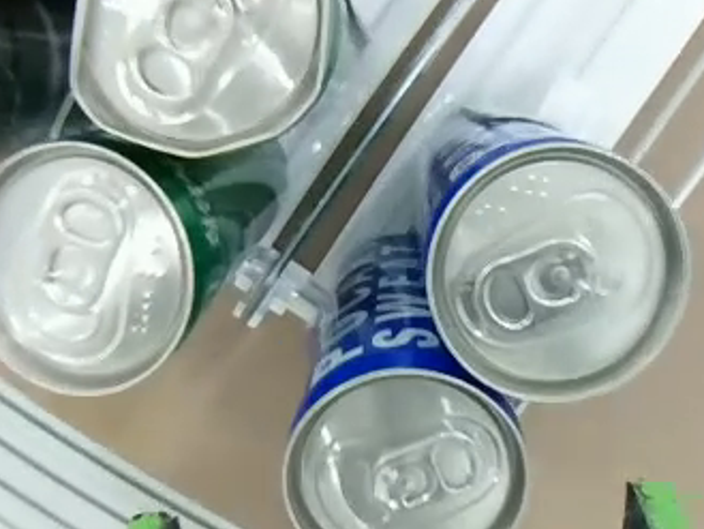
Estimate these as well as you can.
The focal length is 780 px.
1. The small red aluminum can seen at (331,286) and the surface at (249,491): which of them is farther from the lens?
Not visible
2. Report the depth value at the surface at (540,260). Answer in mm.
142mm
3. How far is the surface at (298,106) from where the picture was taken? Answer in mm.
139mm
